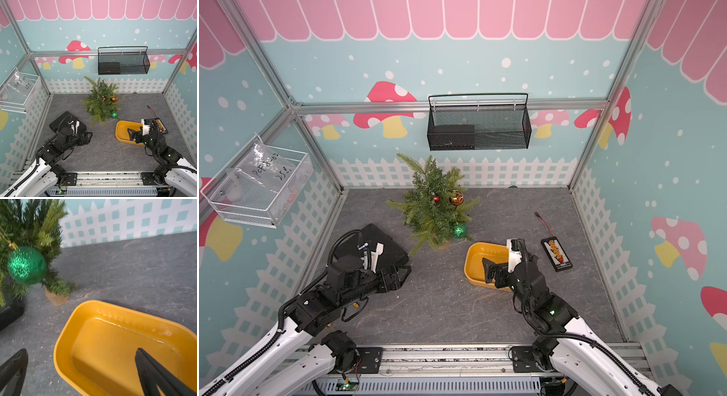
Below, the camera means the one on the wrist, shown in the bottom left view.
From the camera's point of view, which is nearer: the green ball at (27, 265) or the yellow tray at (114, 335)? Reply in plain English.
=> Of the green ball at (27, 265) and the yellow tray at (114, 335), the lower depth value goes to the green ball.
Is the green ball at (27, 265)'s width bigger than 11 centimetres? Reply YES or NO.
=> NO
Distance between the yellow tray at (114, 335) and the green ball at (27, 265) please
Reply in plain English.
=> A straight line from the yellow tray at (114, 335) to the green ball at (27, 265) would be 239 millimetres long.
